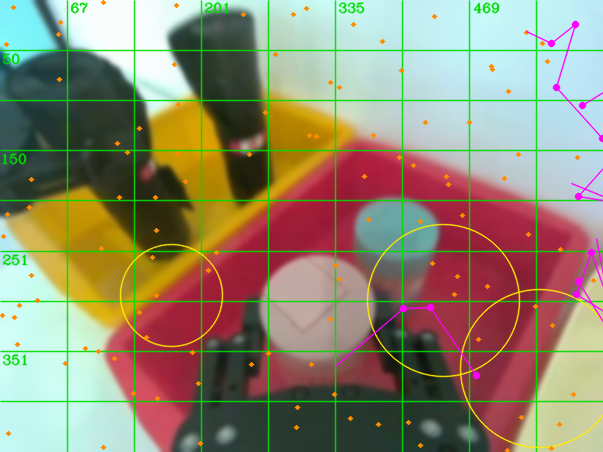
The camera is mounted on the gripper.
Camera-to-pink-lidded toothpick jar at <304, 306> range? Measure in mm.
151

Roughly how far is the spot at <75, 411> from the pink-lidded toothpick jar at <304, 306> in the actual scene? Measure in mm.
196

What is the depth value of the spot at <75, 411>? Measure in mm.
241

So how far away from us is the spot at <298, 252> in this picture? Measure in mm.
300

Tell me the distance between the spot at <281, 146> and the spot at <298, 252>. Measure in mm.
134

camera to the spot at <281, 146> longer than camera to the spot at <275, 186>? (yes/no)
Yes

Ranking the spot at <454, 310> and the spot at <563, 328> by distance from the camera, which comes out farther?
spot at <454, 310>

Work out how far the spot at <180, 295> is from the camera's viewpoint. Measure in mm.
214

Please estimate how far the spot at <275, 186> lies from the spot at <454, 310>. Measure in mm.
157

